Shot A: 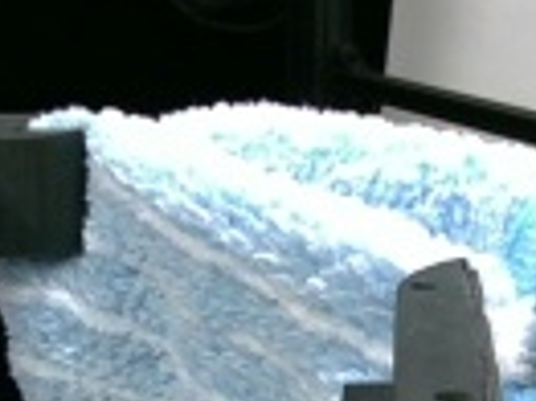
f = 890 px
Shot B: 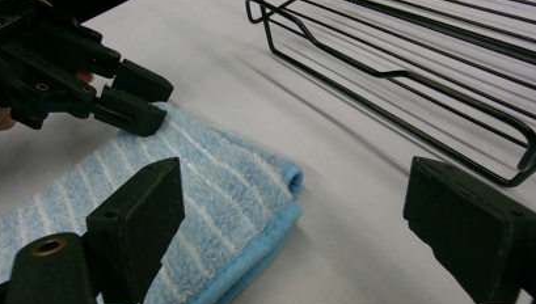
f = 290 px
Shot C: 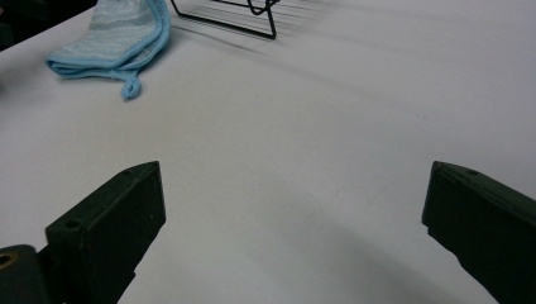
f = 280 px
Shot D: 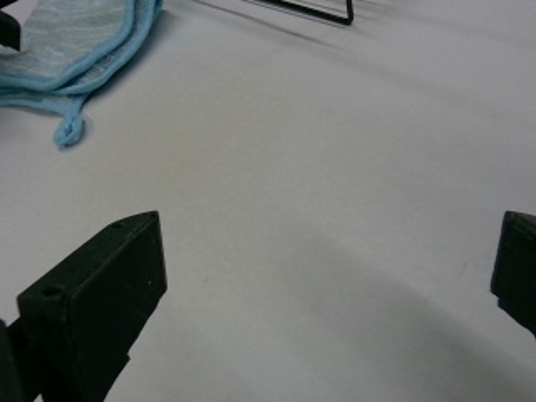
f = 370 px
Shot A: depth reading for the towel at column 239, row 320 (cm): 16.2
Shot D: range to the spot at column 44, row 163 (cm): 25.3
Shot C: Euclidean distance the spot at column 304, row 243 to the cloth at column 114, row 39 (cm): 35.4
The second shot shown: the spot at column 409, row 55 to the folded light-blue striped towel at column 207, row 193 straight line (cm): 18.5
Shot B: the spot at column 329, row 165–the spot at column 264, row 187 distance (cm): 5.0
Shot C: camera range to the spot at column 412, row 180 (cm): 15.7
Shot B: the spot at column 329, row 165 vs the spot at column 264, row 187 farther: spot at column 329, row 165
